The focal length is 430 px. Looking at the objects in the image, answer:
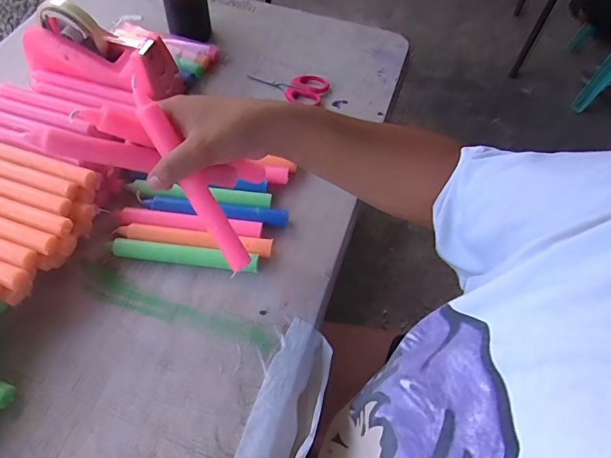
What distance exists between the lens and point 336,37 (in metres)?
0.653

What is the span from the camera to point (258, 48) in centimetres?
61.0

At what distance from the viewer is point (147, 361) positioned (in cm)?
39.3

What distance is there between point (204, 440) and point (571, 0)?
2.834m

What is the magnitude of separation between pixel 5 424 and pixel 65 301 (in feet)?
0.380

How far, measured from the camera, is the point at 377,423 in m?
0.361

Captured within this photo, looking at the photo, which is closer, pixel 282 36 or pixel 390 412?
pixel 390 412

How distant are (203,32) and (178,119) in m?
0.355

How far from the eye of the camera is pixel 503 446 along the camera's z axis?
0.238 metres

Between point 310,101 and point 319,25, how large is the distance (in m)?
0.151

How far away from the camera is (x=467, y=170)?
391 millimetres

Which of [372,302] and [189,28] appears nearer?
[189,28]

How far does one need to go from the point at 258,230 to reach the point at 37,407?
0.260m

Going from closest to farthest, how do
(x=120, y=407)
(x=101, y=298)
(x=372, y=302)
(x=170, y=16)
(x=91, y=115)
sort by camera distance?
(x=91, y=115), (x=120, y=407), (x=101, y=298), (x=170, y=16), (x=372, y=302)

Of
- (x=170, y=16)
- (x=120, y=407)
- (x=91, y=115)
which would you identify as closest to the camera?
(x=91, y=115)

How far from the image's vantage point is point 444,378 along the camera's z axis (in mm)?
289

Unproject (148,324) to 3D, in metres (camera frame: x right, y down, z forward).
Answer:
(-0.154, 0.093, 0.413)

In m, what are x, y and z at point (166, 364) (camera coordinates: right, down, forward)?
(-0.130, 0.126, 0.394)

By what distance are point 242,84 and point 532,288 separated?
1.554 feet

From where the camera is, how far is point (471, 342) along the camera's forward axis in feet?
0.940

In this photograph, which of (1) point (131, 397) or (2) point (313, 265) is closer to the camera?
(1) point (131, 397)

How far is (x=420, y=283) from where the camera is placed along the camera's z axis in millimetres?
1239

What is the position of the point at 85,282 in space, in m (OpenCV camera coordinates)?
(-0.228, 0.055, 0.432)
